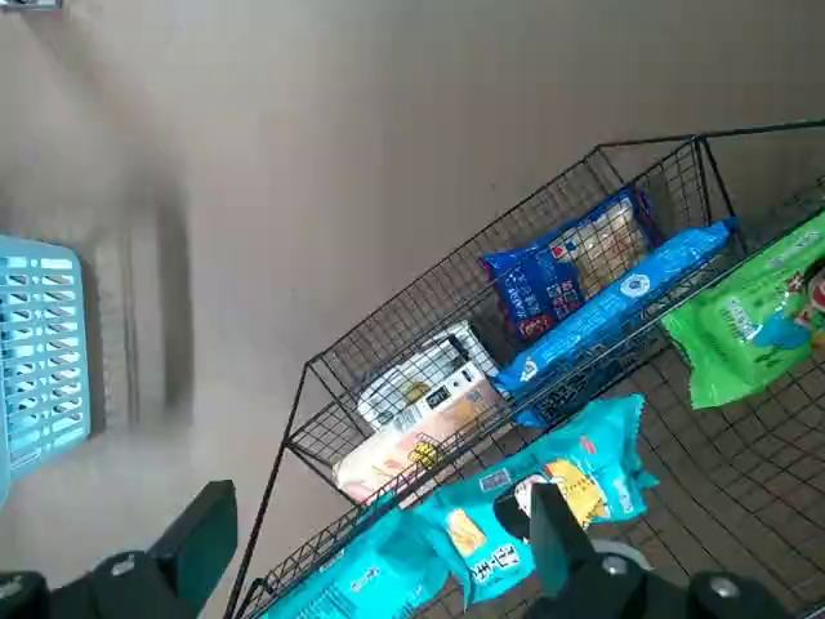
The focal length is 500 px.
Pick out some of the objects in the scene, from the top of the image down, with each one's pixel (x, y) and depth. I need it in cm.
1. dark blue snack bag: [539, 284]; 53.9 cm
2. long blue snack package: [600, 320]; 39.7 cm
3. green snack bag: [747, 330]; 21.3 cm
4. light blue plastic basket: [44, 395]; 55.7 cm
5. pink carton: [417, 432]; 41.4 cm
6. black wire basket: [741, 489]; 59.0 cm
7. turquoise snack bag: [480, 524]; 23.8 cm
8. turquoise snack bag: [389, 570]; 23.4 cm

